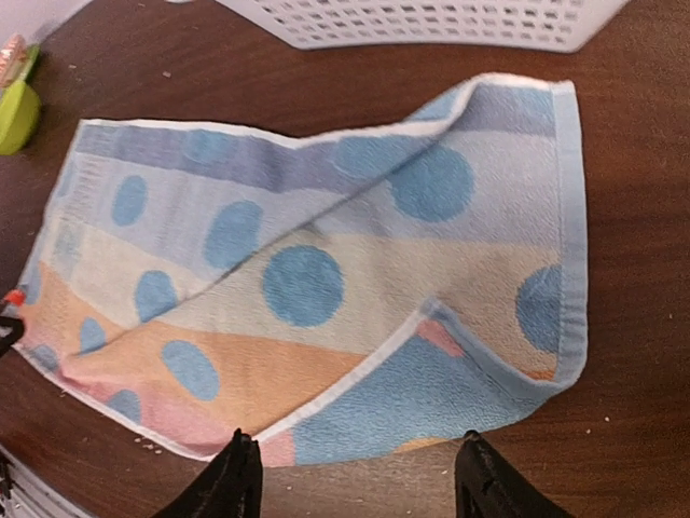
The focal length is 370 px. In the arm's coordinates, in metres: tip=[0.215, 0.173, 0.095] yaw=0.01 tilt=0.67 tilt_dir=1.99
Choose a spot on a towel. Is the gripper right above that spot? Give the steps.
Towel: pixel (353, 294)
Where the gripper would land: (407, 396)
Offset right in the picture ≈ -0.027 m
Offset up in the picture ≈ 0.053 m
Picture right, in the arm's axes = (cos(yaw), sin(yaw)) = (cos(0.01), sin(0.01)) = (1.000, 0.010)
Picture up, in the arm's axes = (-sin(yaw), cos(yaw)) = (-0.010, 1.000)
Move = offset right × picture right + offset up × picture up = -0.027 × (1.000, 0.010) + 0.053 × (-0.010, 1.000) = (-0.028, 0.053) m
New position = tip + move = (0.215, 0.173) + (-0.028, 0.053) = (0.187, 0.226) m
Distance to move = √((-0.028)² + 0.053²) = 0.060 m
Lined up (within 0.02 m)? 0.060 ≥ 0.02, so no
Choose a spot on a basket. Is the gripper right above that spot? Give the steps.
Basket: pixel (559, 26)
Where the gripper would land: (407, 396)
Offset right in the picture ≈ 0.100 m
Offset up in the picture ≈ 0.179 m
Picture right, in the arm's axes = (cos(yaw), sin(yaw)) = (cos(0.01), sin(0.01)) = (1.000, 0.010)
Picture up, in the arm's axes = (-sin(yaw), cos(yaw)) = (-0.010, 1.000)
Move = offset right × picture right + offset up × picture up = 0.100 × (1.000, 0.010) + 0.179 × (-0.010, 1.000) = (0.098, 0.180) m
New position = tip + move = (0.215, 0.173) + (0.098, 0.180) = (0.313, 0.353) m
Distance to move = √(0.098² + 0.180²) = 0.205 m
Lined up (within 0.02 m)? 0.205 ≥ 0.02, so no
